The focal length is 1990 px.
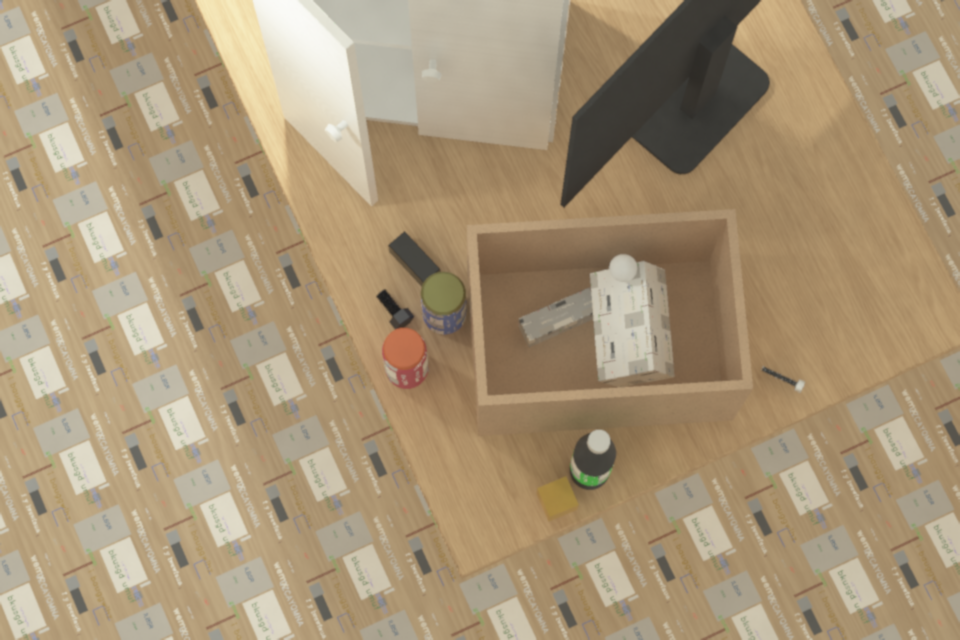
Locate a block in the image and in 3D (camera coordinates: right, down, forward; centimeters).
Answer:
(412, 258), at (-10.1, -9.2, 297.9)

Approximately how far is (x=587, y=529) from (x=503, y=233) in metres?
1.026

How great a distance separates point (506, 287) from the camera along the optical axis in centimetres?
300.7

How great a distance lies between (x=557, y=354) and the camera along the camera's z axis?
117.38 inches

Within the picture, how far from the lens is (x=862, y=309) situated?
3.003m

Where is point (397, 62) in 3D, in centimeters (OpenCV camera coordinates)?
(-12.8, -39.9, 308.6)

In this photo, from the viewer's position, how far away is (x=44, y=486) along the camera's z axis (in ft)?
12.140

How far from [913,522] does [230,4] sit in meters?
1.583

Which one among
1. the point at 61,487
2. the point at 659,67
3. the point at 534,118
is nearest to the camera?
the point at 659,67

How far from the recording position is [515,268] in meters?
2.990

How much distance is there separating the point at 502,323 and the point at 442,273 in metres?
0.155

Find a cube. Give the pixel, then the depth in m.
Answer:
[557, 498], 2.884 m

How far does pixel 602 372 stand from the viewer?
2.872 m

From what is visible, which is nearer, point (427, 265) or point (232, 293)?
point (427, 265)

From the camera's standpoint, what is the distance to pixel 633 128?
2.886 m

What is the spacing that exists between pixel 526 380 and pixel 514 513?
0.200m

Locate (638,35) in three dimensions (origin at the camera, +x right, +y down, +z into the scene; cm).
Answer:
(24.8, -44.5, 311.2)

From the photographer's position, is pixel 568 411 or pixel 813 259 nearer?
pixel 568 411

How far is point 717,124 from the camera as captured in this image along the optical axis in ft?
10.056
